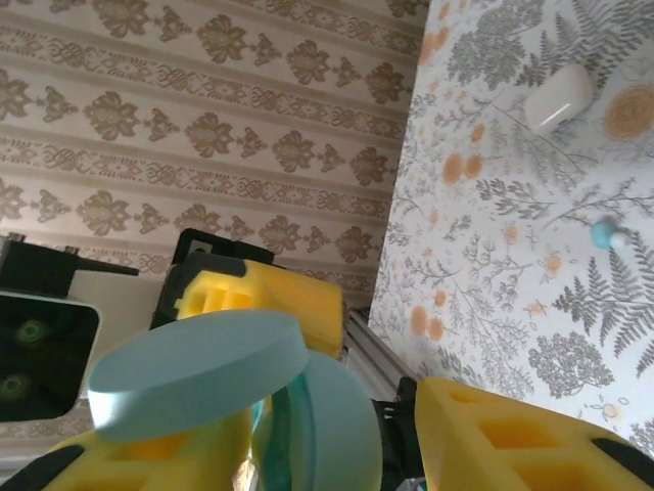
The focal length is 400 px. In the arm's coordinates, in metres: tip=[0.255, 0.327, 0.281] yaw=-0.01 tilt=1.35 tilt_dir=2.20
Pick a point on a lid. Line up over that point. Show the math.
Lid: at (199, 373)
Going straight down, the gripper lands at: (335, 397)
Gap right in the image ~ 0.026 m, ignoring height (the point only appears left of the landing spot because of the viewpoint)
Gap up in the image ~ 0.000 m
Image right, in the arm's axes = (cos(yaw), sin(yaw)) = (cos(-0.01), sin(-0.01)) = (1.000, -0.010)
Image up, in the arm's axes = (-sin(yaw), cos(yaw)) = (0.010, 1.000)
Move = gap right * image right + gap up * image up = 0.026 * (1.000, -0.010) + 0.000 * (0.010, 1.000) = (0.026, 0.000) m
Goal = tip + move = (0.255, 0.327) + (0.026, 0.000) = (0.281, 0.327) m
Length of the move = sqrt(0.026**2 + 0.000**2) = 0.026 m
Lined up before the move (within 0.02 m)? 0.026 >= 0.02, so no
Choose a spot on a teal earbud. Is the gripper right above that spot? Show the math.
Teal earbud: at (605, 233)
Going straight down, the gripper lands at: (335, 397)
Gap right in the image ~ -0.082 m, ignoring height (the point only appears right of the landing spot because of the viewpoint)
Gap up in the image ~ 0.127 m
Image right, in the arm's axes = (cos(yaw), sin(yaw)) = (cos(-0.01), sin(-0.01)) = (1.000, -0.010)
Image up, in the arm's axes = (-sin(yaw), cos(yaw)) = (0.010, 1.000)
Move = gap right * image right + gap up * image up = -0.082 * (1.000, -0.010) + 0.127 * (0.010, 1.000) = (-0.081, 0.128) m
Goal = tip + move = (0.255, 0.327) + (-0.081, 0.128) = (0.174, 0.455) m
Length of the move = sqrt((-0.081)**2 + 0.128**2) = 0.151 m
Lined up (within 0.02 m)? 0.151 >= 0.02, so no
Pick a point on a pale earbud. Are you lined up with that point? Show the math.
Pale earbud: at (560, 99)
Going straight down, the gripper lands at: (335, 397)
Gap right in the image ~ -0.070 m, ignoring height (the point only appears right of the landing spot because of the viewpoint)
Gap up in the image ~ 0.248 m
Image right, in the arm's axes = (cos(yaw), sin(yaw)) = (cos(-0.01), sin(-0.01)) = (1.000, -0.010)
Image up, in the arm's axes = (-sin(yaw), cos(yaw)) = (0.010, 1.000)
Move = gap right * image right + gap up * image up = -0.070 * (1.000, -0.010) + 0.248 * (0.010, 1.000) = (-0.068, 0.249) m
Goal = tip + move = (0.255, 0.327) + (-0.068, 0.249) = (0.187, 0.576) m
Length of the move = sqrt((-0.068)**2 + 0.249**2) = 0.258 m
Lined up (within 0.02 m)? 0.258 >= 0.02, so no
